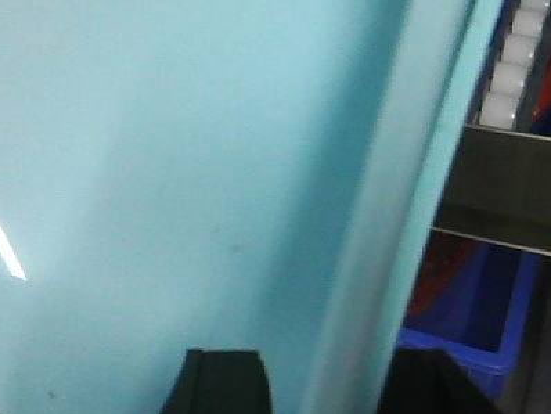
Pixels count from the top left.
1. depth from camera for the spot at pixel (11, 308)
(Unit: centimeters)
18.9
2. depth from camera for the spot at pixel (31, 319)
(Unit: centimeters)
18.6
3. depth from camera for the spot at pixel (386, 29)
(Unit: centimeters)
15.9
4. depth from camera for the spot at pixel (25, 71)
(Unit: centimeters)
19.0
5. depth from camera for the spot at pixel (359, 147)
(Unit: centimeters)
16.0
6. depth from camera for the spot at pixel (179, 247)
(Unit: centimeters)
17.4
